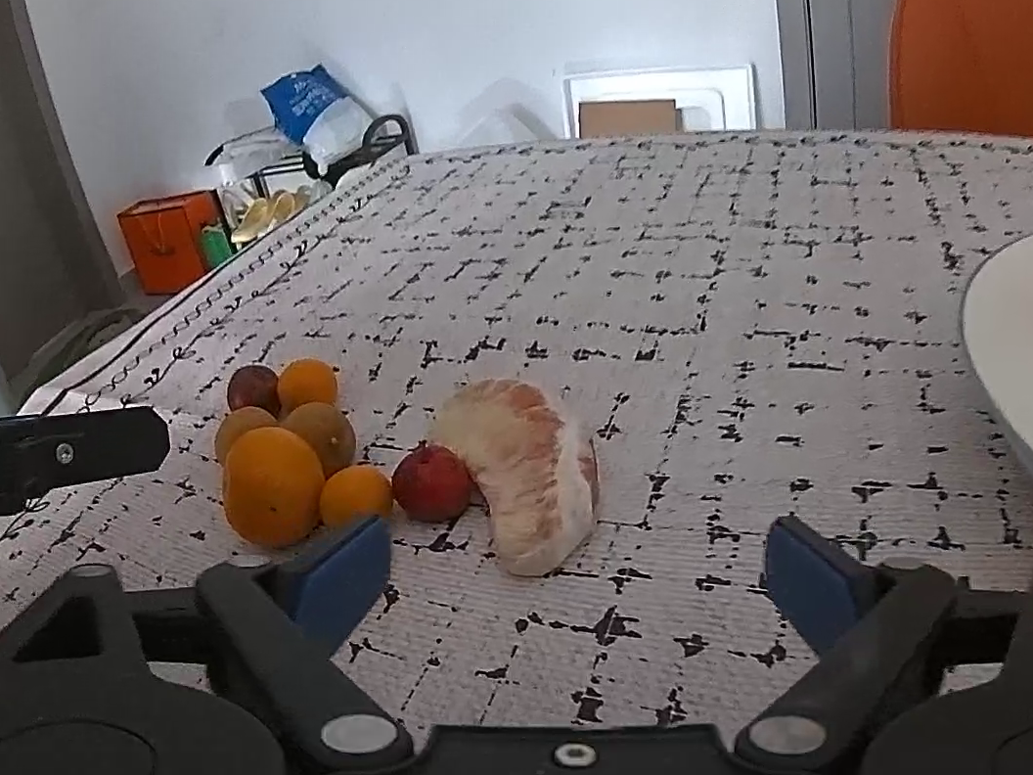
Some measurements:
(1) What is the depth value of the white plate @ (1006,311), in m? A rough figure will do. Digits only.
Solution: 0.22
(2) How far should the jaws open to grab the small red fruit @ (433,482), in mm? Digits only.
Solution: 26
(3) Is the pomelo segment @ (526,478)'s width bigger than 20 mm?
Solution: yes
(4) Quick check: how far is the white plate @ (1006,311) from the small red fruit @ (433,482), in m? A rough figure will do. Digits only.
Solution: 0.20
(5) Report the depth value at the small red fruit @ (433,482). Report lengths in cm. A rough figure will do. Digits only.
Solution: 22
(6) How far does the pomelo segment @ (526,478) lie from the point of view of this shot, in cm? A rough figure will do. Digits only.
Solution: 22
